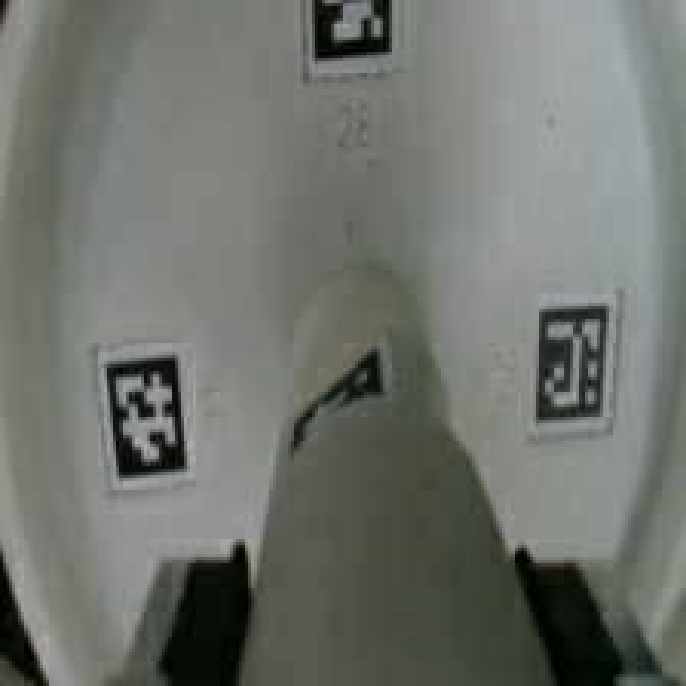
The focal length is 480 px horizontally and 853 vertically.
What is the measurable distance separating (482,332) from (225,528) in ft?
0.272

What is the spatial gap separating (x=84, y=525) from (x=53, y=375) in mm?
27

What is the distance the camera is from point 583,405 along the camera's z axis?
0.471ft

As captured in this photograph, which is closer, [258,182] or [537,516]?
[258,182]

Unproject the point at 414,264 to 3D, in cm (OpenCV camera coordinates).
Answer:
(1.9, -1.1, 13.5)

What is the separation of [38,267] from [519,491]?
141mm

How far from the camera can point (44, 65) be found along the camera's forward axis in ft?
0.385

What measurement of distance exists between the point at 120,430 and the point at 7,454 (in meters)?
0.027

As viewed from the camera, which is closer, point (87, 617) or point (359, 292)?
point (359, 292)

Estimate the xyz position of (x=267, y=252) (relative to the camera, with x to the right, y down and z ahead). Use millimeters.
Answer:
(-22, -13, 132)

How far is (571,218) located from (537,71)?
0.082ft

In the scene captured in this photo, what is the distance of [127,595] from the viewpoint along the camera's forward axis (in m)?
0.148

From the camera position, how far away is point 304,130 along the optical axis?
0.127m

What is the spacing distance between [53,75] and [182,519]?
75mm

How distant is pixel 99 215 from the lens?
0.424 feet

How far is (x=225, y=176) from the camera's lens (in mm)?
129

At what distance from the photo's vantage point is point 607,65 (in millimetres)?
126

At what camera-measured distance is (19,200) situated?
0.121m

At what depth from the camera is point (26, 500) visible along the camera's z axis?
0.133m

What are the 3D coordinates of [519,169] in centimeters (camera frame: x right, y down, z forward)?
(4.6, -2.5, 13.1)
